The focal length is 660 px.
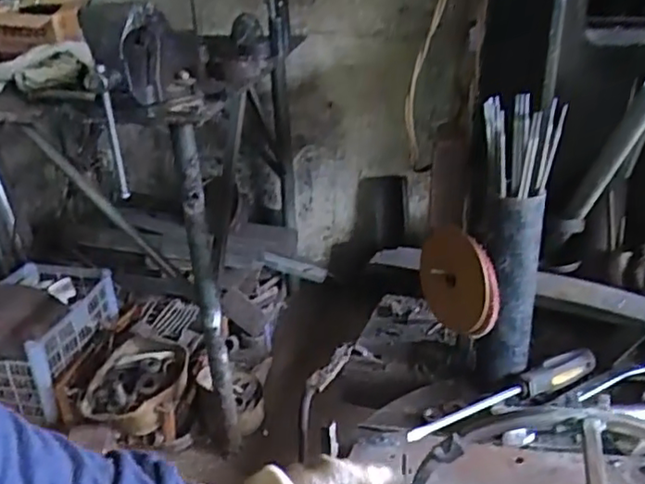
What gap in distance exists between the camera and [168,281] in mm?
2000

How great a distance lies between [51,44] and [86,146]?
28.37 inches

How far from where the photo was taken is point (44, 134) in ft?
4.43

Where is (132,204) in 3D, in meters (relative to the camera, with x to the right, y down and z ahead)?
(-0.670, -0.132, 2.315)

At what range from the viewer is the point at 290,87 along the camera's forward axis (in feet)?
7.84

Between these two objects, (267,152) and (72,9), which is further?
(267,152)

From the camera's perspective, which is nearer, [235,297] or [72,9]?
[72,9]

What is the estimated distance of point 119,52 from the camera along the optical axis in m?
1.16

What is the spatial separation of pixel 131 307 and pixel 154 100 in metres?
0.99

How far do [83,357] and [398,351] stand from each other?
131.0 centimetres

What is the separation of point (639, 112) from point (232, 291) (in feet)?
4.95

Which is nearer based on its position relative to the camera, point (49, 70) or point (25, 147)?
point (49, 70)

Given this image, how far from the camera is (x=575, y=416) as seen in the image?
43.2 centimetres

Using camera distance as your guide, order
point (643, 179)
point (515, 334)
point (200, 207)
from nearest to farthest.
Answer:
point (515, 334)
point (643, 179)
point (200, 207)

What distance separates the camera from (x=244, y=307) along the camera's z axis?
2000 millimetres

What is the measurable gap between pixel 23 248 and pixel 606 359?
7.110 feet

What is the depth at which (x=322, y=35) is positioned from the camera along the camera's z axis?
2.34 m

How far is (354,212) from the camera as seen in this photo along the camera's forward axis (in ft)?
7.83

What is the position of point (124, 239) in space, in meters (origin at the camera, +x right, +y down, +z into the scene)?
(-0.659, -0.008, 2.194)

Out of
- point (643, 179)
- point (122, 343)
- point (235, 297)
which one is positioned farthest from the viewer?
point (235, 297)

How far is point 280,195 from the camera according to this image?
2.32 meters

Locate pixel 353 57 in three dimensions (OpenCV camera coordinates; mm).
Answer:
(110, -657, 2340)

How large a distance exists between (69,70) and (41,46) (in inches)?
6.90
